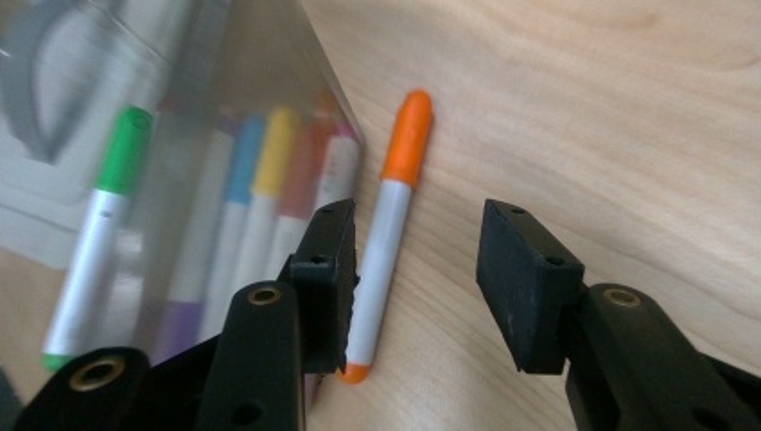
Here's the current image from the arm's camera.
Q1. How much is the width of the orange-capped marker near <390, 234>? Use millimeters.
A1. 14

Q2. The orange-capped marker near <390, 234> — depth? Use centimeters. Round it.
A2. 17

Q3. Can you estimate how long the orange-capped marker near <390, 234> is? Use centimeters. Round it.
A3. 13

